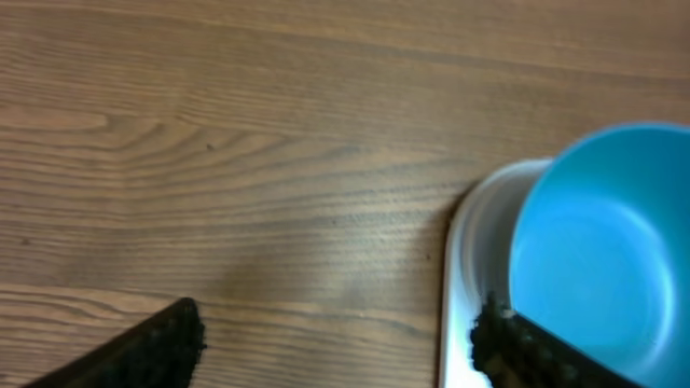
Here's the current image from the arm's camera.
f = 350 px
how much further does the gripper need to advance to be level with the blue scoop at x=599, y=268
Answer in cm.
10.6 cm.

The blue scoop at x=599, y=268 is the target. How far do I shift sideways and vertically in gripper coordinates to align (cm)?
16.1 cm right / 6.7 cm down.

